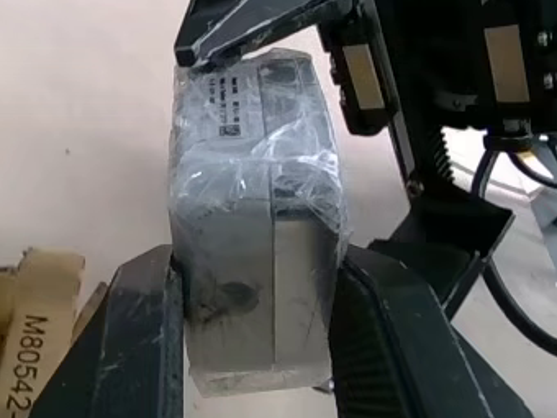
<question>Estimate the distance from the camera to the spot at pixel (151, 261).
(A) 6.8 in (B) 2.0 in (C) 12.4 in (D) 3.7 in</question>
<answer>(D) 3.7 in</answer>
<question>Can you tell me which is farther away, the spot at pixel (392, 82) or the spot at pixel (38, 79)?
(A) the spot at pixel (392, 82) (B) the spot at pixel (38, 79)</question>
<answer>(B) the spot at pixel (38, 79)</answer>
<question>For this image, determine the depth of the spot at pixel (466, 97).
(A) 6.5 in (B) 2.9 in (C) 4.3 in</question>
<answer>(A) 6.5 in</answer>
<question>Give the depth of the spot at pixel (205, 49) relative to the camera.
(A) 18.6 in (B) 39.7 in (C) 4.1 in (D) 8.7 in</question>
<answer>(C) 4.1 in</answer>
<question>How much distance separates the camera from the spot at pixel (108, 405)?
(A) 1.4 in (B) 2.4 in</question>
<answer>(B) 2.4 in</answer>
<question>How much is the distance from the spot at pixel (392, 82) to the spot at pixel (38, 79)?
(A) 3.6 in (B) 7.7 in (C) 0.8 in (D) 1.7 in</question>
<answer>(B) 7.7 in</answer>
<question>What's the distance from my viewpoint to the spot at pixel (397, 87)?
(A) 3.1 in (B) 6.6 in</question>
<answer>(B) 6.6 in</answer>
